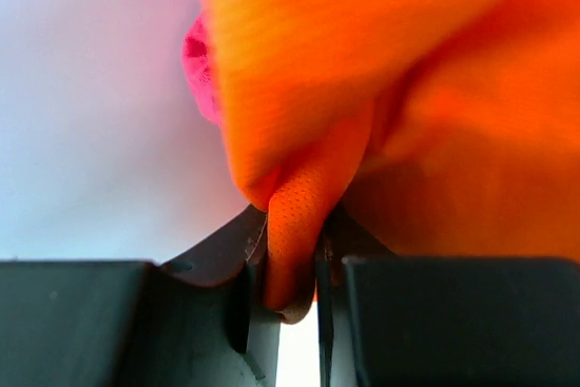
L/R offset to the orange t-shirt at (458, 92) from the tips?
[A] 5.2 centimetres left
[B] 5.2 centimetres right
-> B
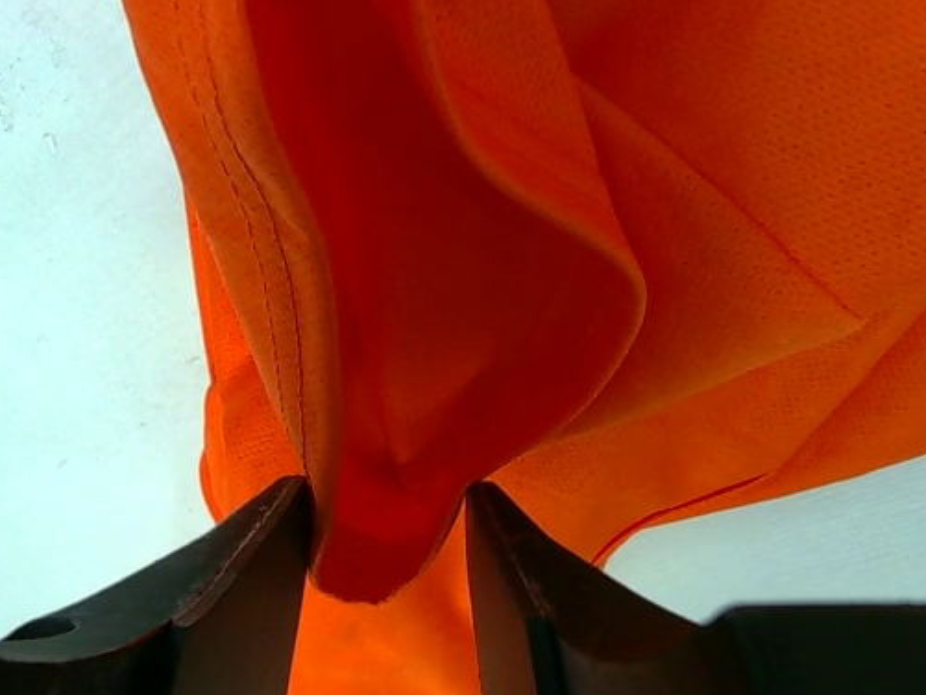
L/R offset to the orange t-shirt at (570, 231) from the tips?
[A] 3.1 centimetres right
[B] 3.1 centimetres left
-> A
